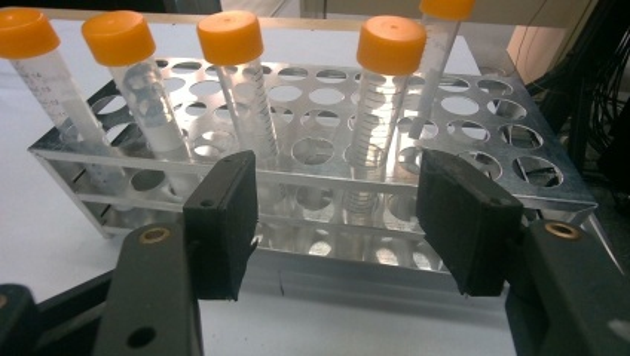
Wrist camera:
In camera coordinates, the spot at (465, 77) has a depth of 8 in.
Looking through the camera, the spot at (593, 66) is about 43 in away.
Measured in 3D, the distance from the spot at (312, 189) to the spot at (465, 77) is 5 in.
Looking at the spot at (66, 94) and the spot at (95, 76), the camera sits closer to the spot at (66, 94).
From the lens, the spot at (312, 189) is about 6 in away.
Along the camera's viewing axis, the spot at (358, 272) is 7 in out.
In this image, the depth of the spot at (531, 119) is roughly 6 in.
